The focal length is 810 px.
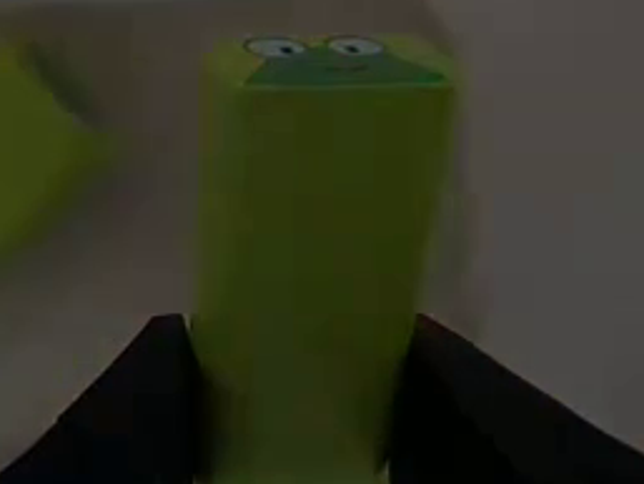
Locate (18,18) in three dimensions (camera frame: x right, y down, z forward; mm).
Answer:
(-48, -35, 123)

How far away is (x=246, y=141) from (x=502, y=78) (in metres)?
0.07

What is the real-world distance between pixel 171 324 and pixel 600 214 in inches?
3.09

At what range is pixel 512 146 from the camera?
137mm

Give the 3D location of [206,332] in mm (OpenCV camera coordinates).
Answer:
(-12, 9, 85)

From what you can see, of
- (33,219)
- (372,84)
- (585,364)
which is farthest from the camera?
(585,364)

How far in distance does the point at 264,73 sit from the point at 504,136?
70mm

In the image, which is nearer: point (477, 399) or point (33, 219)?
point (477, 399)

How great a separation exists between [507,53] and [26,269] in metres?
0.09

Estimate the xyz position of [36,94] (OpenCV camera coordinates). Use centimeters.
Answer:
(-4.2, -2.1, 11.3)

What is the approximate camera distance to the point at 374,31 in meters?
0.13

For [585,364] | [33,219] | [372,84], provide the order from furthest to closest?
1. [585,364]
2. [33,219]
3. [372,84]

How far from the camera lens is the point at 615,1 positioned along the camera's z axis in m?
0.13

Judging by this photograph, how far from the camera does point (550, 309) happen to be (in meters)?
0.14

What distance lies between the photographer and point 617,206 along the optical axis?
142 millimetres

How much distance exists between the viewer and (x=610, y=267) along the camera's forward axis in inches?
5.68

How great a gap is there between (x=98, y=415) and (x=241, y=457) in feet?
0.07

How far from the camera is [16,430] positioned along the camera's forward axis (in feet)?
0.46

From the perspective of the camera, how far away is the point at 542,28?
0.13m

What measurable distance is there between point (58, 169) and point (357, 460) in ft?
0.20

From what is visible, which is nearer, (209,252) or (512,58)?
(209,252)

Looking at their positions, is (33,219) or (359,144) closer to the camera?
(359,144)

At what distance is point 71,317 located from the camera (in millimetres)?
135
